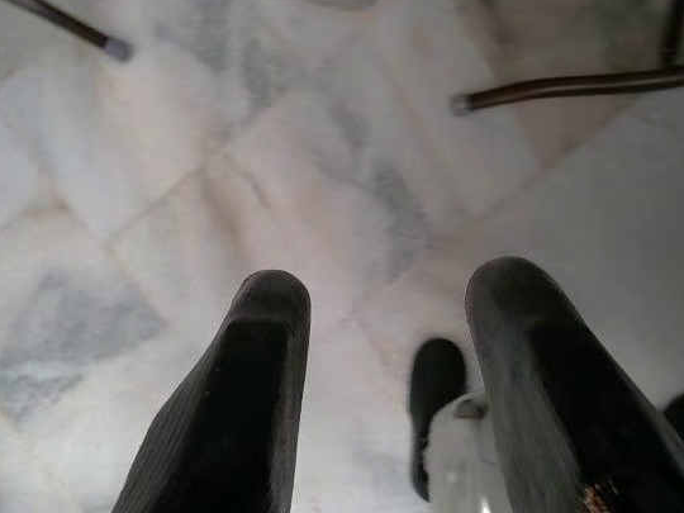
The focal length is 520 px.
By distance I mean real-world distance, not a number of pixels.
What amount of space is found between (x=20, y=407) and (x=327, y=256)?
0.445 m

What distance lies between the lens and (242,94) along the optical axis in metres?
0.678

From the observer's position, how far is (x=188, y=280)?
0.670 meters

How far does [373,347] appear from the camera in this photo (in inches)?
25.34

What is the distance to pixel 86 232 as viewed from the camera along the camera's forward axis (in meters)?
0.686

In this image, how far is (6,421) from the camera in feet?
2.231

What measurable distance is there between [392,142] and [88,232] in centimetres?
41.0

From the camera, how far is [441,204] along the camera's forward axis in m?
0.645

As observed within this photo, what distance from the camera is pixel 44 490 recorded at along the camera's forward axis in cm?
67.1

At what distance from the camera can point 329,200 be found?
66.0 centimetres

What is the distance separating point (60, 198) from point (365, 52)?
0.440 meters

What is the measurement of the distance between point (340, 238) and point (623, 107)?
0.398 metres

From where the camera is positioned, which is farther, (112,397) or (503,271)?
(112,397)

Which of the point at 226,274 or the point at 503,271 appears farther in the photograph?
the point at 226,274

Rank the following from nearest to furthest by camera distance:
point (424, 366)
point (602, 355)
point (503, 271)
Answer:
point (602, 355) → point (503, 271) → point (424, 366)

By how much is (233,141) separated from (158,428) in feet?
2.116

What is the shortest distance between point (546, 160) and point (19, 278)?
69.4 cm

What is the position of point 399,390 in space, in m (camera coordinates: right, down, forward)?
(0.071, 0.166, 0.637)

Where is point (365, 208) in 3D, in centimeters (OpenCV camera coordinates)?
(3.0, -6.0, 65.4)

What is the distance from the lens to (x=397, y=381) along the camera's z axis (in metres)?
0.638

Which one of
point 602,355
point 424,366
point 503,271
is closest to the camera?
point 602,355

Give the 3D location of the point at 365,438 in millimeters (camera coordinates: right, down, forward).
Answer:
(29, 226, 637)

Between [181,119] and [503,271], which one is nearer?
[503,271]
